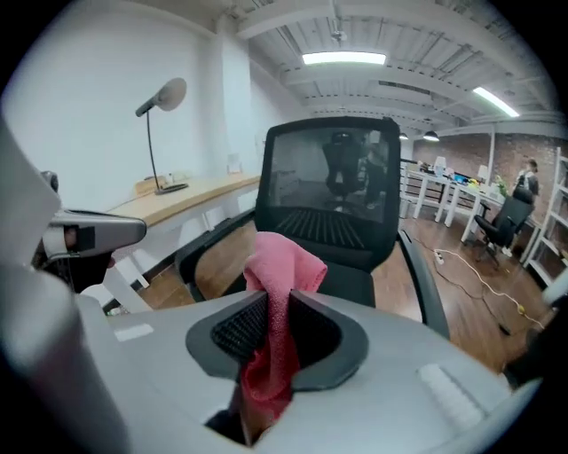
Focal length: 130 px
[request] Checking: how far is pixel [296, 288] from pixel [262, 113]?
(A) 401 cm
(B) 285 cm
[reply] B
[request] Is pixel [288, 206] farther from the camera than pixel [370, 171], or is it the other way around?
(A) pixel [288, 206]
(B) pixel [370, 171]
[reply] A
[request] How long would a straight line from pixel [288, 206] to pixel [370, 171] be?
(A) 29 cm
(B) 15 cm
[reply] A
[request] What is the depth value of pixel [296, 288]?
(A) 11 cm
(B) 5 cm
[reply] A
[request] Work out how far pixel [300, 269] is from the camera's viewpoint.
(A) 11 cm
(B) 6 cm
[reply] A
